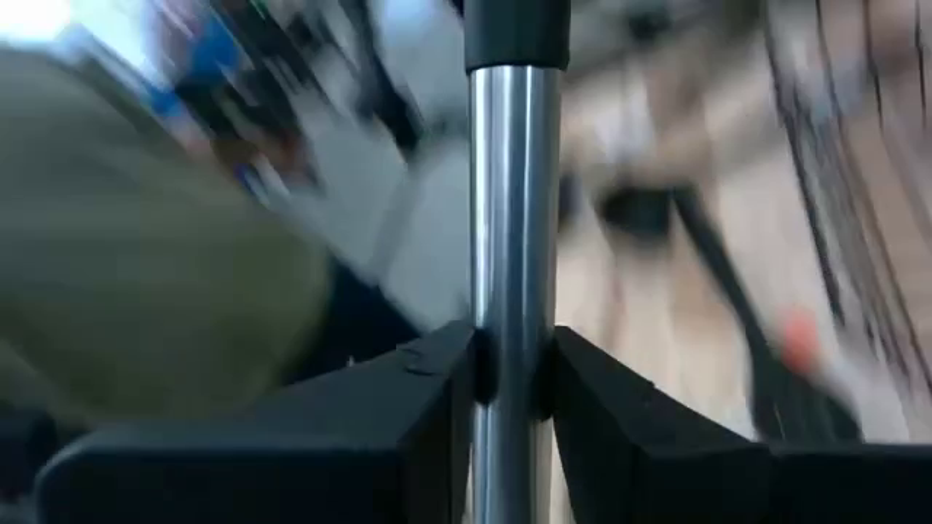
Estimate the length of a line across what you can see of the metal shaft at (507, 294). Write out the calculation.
Actual span ≈ 1.6 cm
Edges: (474, 294), (552, 294)
Span in the image = 552 - 474 = 78 px
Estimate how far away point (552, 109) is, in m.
0.090
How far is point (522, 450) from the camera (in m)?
0.097
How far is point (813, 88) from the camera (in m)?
0.450
